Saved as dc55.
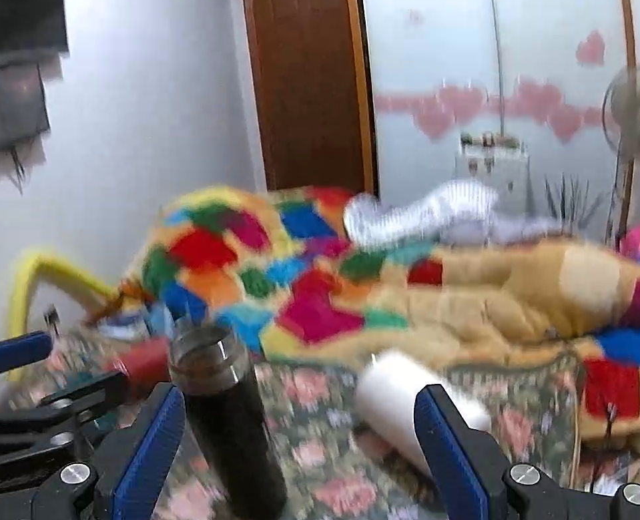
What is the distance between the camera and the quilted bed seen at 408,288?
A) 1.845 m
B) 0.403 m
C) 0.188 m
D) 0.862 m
D
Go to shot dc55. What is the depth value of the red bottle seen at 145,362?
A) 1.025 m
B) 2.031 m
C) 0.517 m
C
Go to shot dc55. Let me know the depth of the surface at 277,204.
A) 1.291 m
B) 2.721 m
A
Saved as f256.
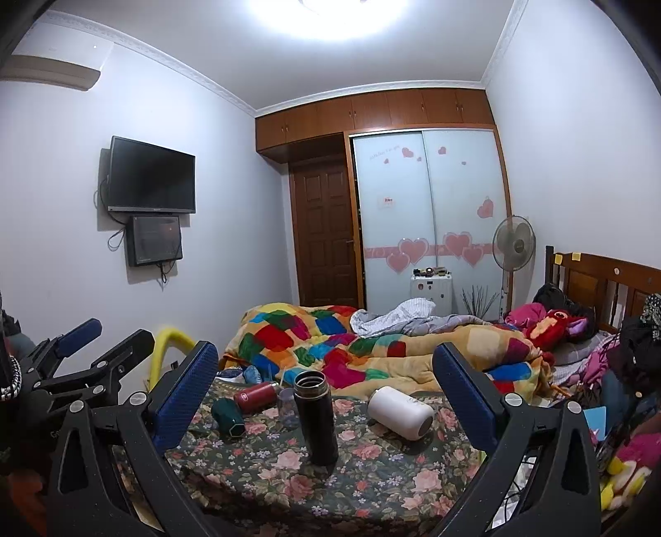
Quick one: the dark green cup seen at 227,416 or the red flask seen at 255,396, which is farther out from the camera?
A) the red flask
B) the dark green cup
A
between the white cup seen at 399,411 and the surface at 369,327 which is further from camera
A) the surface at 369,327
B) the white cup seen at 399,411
A
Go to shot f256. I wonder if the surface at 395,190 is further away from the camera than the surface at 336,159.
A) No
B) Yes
A
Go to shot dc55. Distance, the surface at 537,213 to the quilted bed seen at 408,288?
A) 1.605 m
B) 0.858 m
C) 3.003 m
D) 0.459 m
A
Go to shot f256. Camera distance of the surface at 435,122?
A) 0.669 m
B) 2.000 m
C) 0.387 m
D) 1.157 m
B
